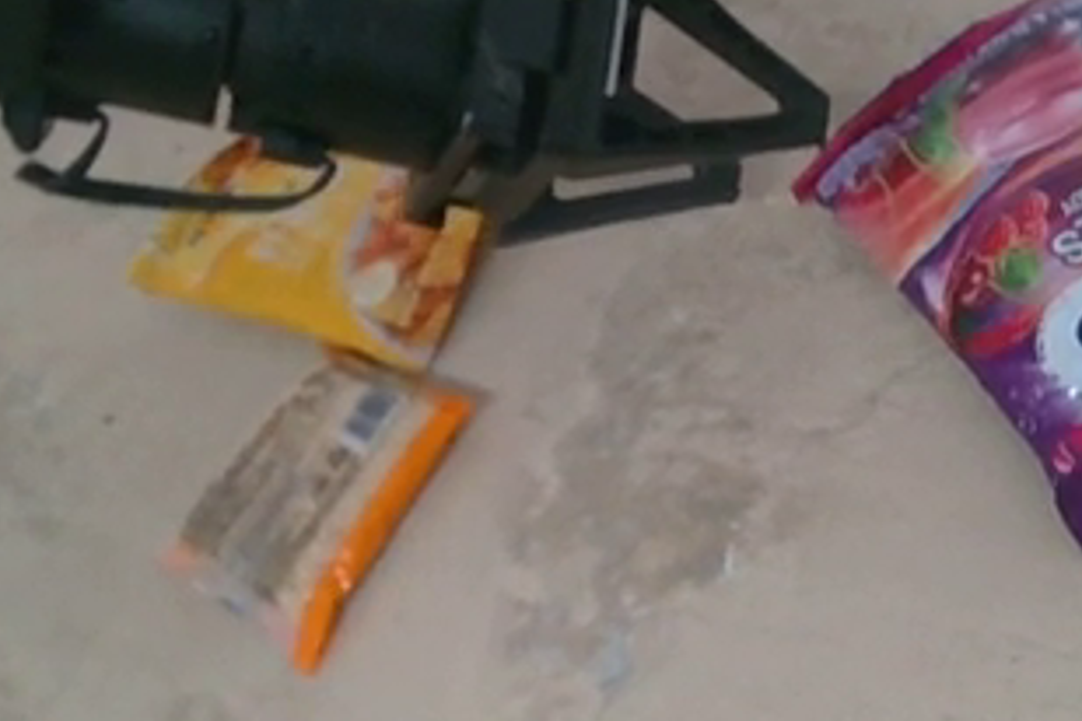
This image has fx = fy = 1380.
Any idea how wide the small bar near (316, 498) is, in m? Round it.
0.09 m
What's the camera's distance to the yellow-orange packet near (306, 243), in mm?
515 mm
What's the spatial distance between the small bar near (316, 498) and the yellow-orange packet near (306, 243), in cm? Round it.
11 cm
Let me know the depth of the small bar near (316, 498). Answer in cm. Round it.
46 cm
